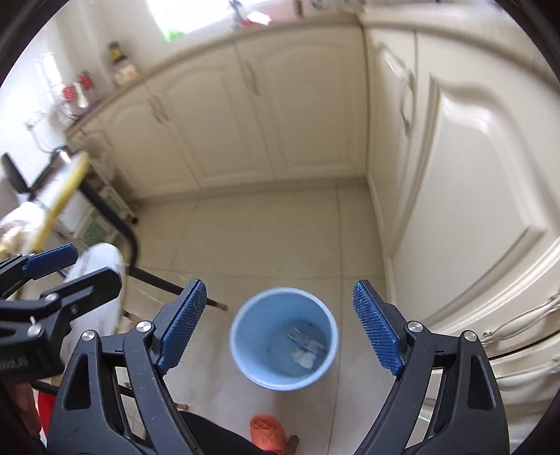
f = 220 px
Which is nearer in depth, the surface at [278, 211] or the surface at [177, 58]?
The closer one is the surface at [177, 58].
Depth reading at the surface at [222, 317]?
The depth is 29.3 inches.
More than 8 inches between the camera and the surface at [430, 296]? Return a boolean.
true
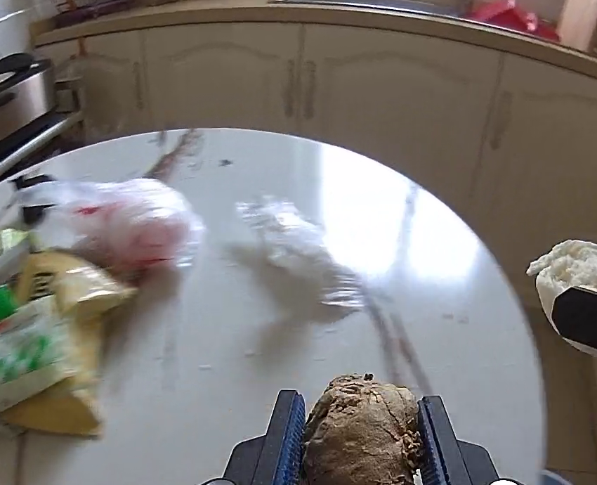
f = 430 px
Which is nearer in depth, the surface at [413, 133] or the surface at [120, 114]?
The closer one is the surface at [413, 133].
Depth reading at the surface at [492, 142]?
The depth is 34.9 inches.
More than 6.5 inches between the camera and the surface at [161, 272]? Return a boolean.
true
